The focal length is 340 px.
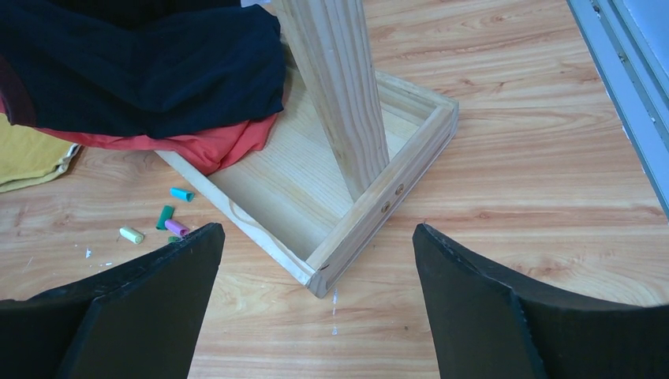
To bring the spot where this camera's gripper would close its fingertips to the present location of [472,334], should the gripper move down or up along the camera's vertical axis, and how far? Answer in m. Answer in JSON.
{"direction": "down", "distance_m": 0.019}

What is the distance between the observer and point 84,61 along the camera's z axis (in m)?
0.316

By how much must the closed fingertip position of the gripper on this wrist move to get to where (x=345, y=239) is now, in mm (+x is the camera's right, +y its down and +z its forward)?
(19, 26, 151)

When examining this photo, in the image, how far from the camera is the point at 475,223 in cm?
32.9

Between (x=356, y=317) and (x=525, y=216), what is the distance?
0.185 metres

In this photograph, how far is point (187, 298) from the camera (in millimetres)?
113

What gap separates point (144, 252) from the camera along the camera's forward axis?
408 millimetres

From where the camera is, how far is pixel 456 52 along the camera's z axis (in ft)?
1.467

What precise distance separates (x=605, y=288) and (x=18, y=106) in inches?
20.20

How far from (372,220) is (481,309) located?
240mm

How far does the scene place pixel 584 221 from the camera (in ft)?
1.001

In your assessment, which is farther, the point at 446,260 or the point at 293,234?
the point at 293,234

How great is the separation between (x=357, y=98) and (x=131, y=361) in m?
0.192

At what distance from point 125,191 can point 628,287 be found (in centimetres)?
56.6

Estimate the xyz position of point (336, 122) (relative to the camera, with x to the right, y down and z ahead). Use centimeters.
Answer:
(0.3, -4.3, 22.7)

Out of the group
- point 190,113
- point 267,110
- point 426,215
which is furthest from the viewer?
point 267,110

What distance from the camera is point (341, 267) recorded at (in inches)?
12.68

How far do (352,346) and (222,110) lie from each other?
11.55 inches

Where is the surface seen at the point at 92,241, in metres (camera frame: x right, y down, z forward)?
(-0.310, 0.070, 0.437)

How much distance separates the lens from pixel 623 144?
1.087 ft

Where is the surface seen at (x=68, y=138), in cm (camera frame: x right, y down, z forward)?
(-31.2, -5.8, 39.9)

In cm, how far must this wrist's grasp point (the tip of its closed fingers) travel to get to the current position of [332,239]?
15.2

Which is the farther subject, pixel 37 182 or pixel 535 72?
pixel 37 182

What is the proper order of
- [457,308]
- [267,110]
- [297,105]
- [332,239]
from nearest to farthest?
[457,308] → [332,239] → [267,110] → [297,105]

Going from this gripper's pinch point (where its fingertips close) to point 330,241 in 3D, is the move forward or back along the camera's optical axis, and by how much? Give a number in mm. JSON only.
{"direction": "forward", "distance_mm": 150}

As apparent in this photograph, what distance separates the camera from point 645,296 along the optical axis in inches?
10.51

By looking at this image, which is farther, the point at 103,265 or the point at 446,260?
the point at 103,265
